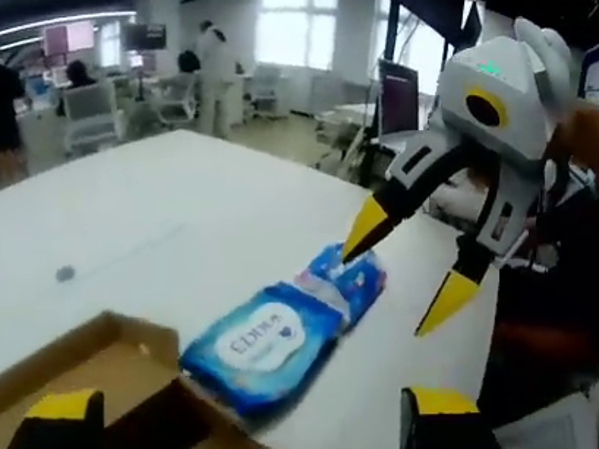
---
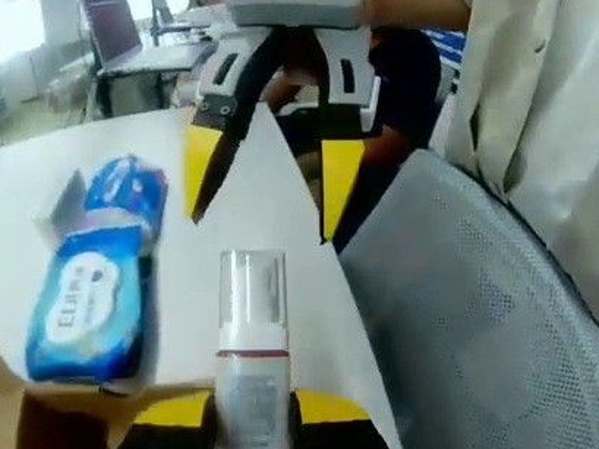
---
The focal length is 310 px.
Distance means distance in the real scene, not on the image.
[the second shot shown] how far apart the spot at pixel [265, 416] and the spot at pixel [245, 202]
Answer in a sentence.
The direct distance between the spot at pixel [265, 416] and the spot at pixel [245, 202] works out to 34.9 cm.

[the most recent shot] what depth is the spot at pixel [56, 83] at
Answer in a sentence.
Relative to the camera, the spot at pixel [56, 83] sits at a depth of 165.8 cm.

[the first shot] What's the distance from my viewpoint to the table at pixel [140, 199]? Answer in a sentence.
Seen from the camera, the table at pixel [140, 199] lies at a depth of 62.6 cm.

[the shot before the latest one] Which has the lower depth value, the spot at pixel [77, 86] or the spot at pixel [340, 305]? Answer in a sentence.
Between the spot at pixel [340, 305] and the spot at pixel [77, 86], the nearer to the camera turns out to be the spot at pixel [340, 305].

